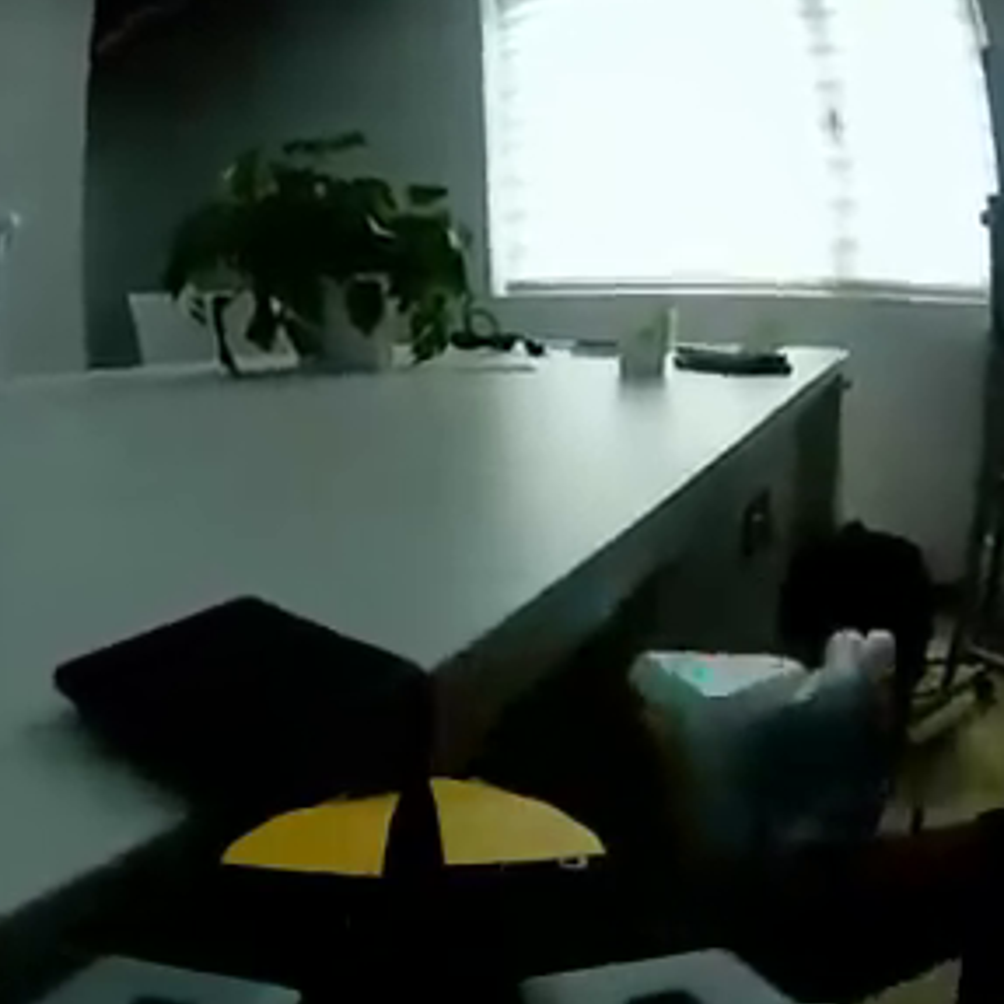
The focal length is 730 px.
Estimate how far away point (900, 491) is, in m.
1.86
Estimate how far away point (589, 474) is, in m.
0.32
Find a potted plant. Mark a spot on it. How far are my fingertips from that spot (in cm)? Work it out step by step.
Where the fingertips would meet: at (402, 699), depth ≈ 12.4 cm
Potted plant: at (334, 257), depth ≈ 93.4 cm
Ahead = object depth − fingertip depth = 93.4 − 12.4 = 81.0 cm
Right of the fingertips ≈ -10.5 cm
Down from the fingertips ≈ -25.7 cm
Distance = √(ahead² + right² + down²) = √(81.0² + (-10.5)² + (-25.7)²) = 85.6 cm
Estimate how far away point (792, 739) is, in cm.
13.9
